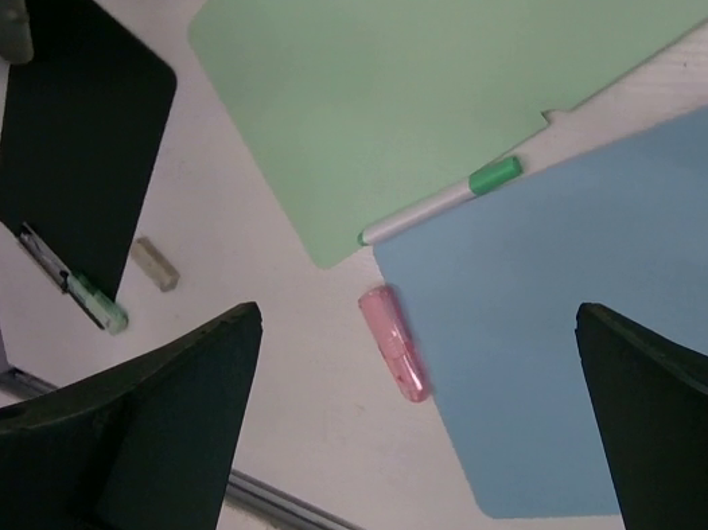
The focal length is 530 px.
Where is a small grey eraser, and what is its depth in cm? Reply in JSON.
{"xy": [156, 262], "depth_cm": 47.3}
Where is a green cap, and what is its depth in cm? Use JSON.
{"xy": [496, 175], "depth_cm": 30.7}
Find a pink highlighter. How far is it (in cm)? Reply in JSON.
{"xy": [393, 361], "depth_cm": 37.0}
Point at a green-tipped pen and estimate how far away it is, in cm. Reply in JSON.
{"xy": [74, 285], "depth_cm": 54.1}
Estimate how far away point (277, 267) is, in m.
0.42
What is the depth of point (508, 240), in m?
0.32
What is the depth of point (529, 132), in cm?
29.9
